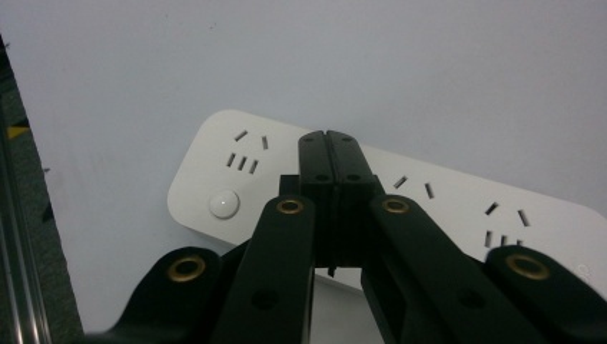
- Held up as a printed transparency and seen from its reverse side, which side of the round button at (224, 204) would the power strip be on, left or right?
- left
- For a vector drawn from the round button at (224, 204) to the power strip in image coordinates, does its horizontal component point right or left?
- right
